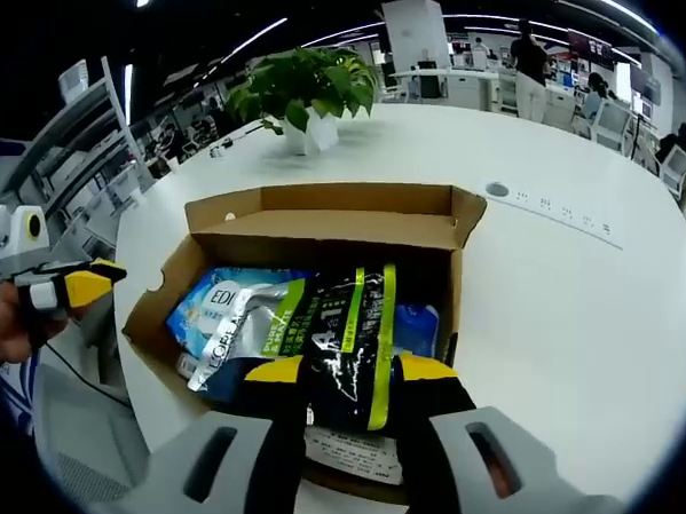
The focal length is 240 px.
When you look at this picture and think about how far things are from the camera, which would you say is nearer, the silver pouch at (247, 325) or the potted plant at (307, 96)? -> the silver pouch
Taking the black-and-green packet at (349, 337) as the reference, how far behind it is the blue pouch at (217, 302) in depth? In centimeters, please. A rough figure will do. -> 9 centimetres
Which is further into the scene, point (211, 426) or point (533, 273)? -> point (533, 273)
Which has more distance from the camera: point (454, 144) or point (164, 195)? -> point (164, 195)
How far is the blue pouch at (217, 302) away from the silver pouch at (247, 325)? In centimeters, please. A rough figure will do. -> 7 centimetres
Which one's nearer, point (290, 203) or point (457, 147)? -> point (290, 203)
